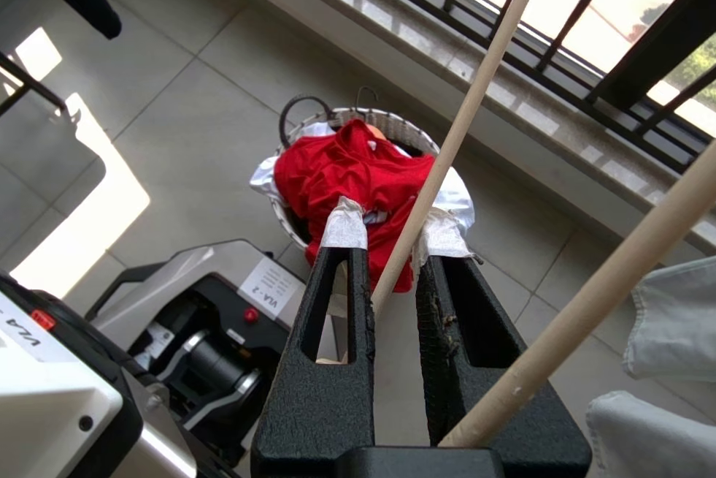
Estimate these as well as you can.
the white label @ (271, 285) broader than 200 mm No
Distance of the white label @ (271, 285) from the lens? Report lengths in millimeters. Digits only. 997
If I drew a straight line from the garment @ (349, 164) to the white label @ (271, 285), how long would it be? Report lengths in millimeters. Digits only. 300
